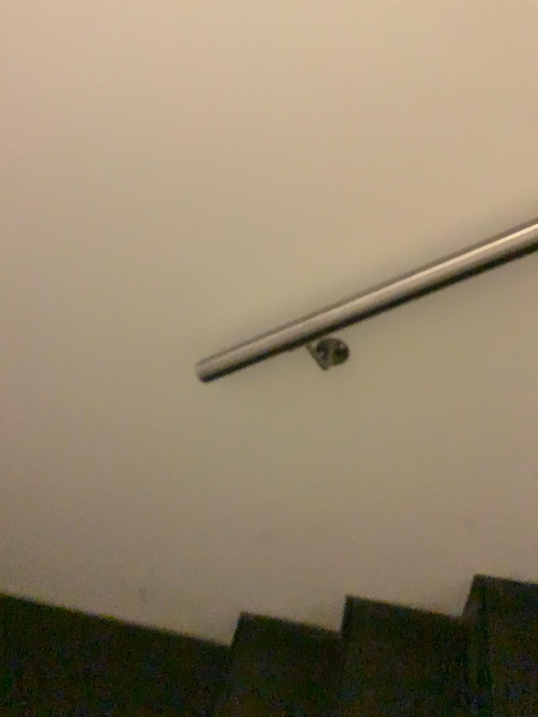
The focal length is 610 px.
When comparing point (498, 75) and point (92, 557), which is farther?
point (92, 557)

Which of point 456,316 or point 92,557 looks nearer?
point 456,316

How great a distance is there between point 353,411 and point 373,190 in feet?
1.41

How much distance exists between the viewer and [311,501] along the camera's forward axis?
1.29 meters

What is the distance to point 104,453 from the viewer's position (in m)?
1.35

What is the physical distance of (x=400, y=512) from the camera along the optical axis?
1255mm

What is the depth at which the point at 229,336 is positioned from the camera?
43.3 inches

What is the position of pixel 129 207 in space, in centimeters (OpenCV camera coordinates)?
(-23, -24, 99)

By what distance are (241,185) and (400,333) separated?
0.36 metres

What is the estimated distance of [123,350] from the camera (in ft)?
3.84

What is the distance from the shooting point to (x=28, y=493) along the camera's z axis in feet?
4.91

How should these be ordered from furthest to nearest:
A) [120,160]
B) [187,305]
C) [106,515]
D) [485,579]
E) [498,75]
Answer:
[106,515] → [485,579] → [187,305] → [120,160] → [498,75]

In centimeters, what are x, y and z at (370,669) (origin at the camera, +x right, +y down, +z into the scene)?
(22, 69, 132)

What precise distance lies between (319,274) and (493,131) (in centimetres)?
33

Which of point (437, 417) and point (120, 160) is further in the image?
point (437, 417)

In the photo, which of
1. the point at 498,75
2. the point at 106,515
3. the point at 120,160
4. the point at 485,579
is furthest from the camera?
the point at 106,515

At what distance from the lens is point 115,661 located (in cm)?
168

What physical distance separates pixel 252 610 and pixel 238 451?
58cm

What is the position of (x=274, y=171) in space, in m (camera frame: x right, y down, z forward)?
(0.01, -0.27, 0.90)

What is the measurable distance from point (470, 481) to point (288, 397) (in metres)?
0.39

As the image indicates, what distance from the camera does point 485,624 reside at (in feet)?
4.19

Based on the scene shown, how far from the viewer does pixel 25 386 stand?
4.21 feet

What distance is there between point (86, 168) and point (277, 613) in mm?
1181
